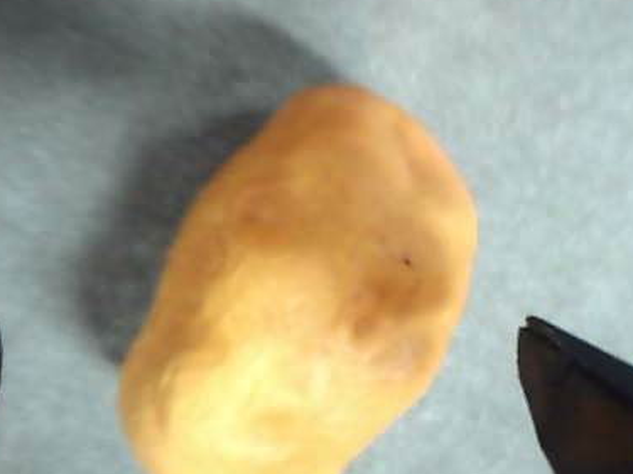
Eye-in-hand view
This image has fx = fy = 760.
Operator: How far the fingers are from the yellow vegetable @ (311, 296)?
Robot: ~0.016 meters.
